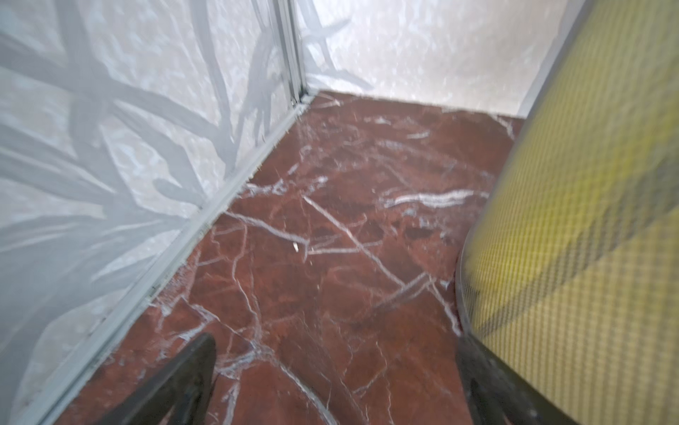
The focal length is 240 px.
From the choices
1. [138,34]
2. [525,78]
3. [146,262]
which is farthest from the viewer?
[525,78]

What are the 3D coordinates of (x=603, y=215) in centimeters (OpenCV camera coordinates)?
(8.8, 0.1, 7.9)

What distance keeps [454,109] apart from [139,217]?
0.441m

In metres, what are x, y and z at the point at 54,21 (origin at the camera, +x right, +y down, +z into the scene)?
(-0.210, -0.132, 0.177)

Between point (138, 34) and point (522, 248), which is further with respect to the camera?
point (138, 34)

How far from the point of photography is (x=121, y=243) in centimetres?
25.2

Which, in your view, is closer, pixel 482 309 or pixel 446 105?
pixel 482 309

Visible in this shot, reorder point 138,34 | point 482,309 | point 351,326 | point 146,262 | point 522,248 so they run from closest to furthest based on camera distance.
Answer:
point 522,248 → point 482,309 → point 351,326 → point 138,34 → point 146,262

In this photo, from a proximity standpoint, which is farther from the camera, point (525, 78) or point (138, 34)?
point (525, 78)

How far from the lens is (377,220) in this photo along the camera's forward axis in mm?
248

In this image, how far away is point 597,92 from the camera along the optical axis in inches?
3.12

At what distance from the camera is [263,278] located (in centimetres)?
21.5

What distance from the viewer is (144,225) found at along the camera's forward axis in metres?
0.270

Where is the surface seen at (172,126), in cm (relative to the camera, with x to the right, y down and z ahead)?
(-19.1, -9.1, 27.4)

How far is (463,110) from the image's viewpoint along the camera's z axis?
1.195 feet

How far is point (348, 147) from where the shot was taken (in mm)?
323

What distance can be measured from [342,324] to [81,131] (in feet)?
0.880

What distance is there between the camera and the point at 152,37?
9.28 inches

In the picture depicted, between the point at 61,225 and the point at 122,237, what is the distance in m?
0.051

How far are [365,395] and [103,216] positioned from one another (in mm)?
281

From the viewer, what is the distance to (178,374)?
0.232 ft

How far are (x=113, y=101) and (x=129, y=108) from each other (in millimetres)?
14

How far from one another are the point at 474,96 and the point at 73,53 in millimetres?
472
